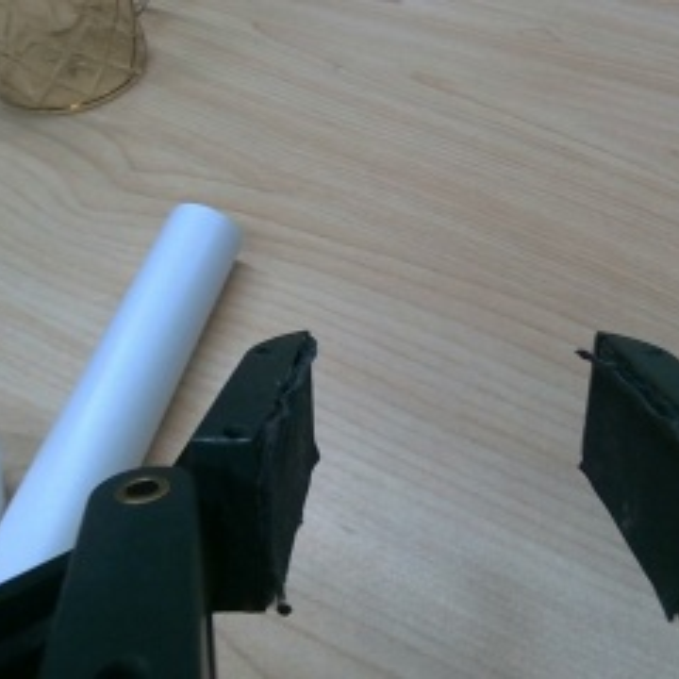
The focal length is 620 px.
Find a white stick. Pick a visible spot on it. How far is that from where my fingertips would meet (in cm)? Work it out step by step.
Where the fingertips would meet: pixel (446, 374), depth ≈ 11.2 cm
White stick: pixel (108, 420), depth ≈ 16.4 cm
Forward = object depth - fingertip depth = 16.4 - 11.2 = 5.2 cm
Right of the fingertips ≈ -8.6 cm
Down from the fingertips ≈ 1.5 cm
Total distance = sqrt(forward^2 + right^2 + down^2) = sqrt(5.2^2 + (-8.6)^2 + 1.5^2) = 10.2 cm
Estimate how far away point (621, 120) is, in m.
0.257
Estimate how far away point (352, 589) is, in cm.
15.7
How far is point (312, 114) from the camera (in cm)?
26.3
